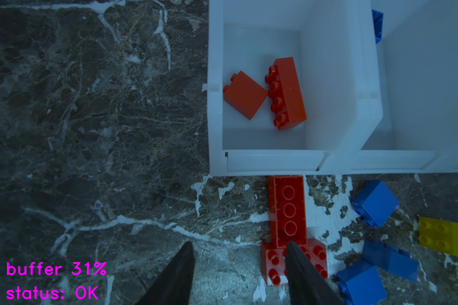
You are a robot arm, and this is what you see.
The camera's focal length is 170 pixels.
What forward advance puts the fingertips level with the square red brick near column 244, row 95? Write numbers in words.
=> Five inches
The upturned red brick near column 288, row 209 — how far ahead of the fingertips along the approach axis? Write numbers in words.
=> Three inches
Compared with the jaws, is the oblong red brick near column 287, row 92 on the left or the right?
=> Right
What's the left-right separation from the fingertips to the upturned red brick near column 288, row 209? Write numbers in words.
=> Two inches right
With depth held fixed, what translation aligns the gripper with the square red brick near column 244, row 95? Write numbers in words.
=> Zero inches right; two inches up
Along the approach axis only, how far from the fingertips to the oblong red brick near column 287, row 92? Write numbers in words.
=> Five inches
